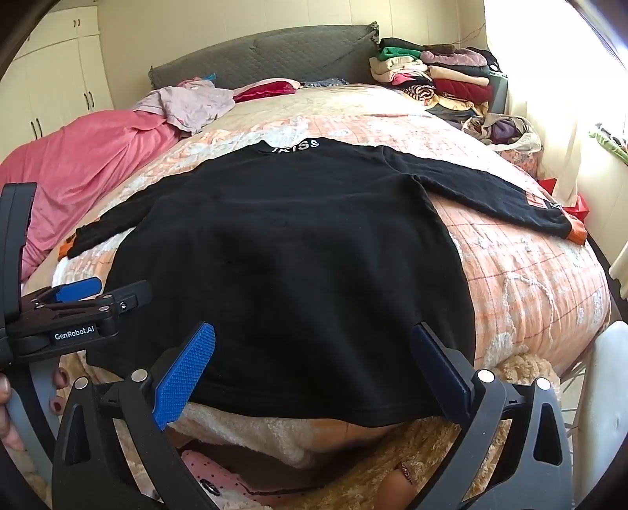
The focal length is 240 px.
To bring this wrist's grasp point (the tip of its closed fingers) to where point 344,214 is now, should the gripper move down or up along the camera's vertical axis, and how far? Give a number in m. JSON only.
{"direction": "up", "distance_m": 0.084}

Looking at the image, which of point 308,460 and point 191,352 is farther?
point 308,460

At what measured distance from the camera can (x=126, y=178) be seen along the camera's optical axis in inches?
23.88

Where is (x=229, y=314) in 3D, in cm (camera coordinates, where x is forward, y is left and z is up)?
(20.0, 7.3, -5.0)

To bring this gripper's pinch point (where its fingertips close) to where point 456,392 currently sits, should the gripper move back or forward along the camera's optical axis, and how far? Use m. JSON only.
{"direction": "back", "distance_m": 0.067}

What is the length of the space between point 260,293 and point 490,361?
0.23m

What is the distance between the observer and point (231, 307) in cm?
20.4

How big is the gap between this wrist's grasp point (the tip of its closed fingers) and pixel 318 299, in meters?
0.07

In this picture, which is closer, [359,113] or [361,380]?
[361,380]

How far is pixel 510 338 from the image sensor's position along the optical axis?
0.17 metres

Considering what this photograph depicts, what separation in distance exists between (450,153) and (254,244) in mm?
447

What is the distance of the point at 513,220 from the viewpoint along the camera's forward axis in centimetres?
24.5

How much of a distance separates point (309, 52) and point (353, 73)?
1.404ft

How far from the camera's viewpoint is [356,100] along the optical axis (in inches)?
37.31

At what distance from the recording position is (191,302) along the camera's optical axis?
0.686ft

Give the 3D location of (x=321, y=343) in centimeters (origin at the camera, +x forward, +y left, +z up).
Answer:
(17.5, -0.7, -6.5)

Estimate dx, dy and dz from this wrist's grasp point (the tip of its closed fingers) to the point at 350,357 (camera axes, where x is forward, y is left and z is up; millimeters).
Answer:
(41, -28, -40)

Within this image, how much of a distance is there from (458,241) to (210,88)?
1851 millimetres

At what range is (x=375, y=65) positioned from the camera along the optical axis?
146.4cm

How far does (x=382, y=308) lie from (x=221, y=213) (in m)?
0.22

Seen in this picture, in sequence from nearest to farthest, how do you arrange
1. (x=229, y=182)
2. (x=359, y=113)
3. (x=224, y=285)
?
(x=224, y=285)
(x=229, y=182)
(x=359, y=113)

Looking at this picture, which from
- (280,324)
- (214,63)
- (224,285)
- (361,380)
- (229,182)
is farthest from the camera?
(214,63)

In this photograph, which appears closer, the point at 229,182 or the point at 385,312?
the point at 385,312

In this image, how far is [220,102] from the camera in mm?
1297

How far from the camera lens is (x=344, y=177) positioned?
0.34 m

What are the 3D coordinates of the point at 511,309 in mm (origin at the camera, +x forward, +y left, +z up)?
(175, -197, -52)

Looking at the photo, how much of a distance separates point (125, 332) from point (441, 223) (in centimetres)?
36.9
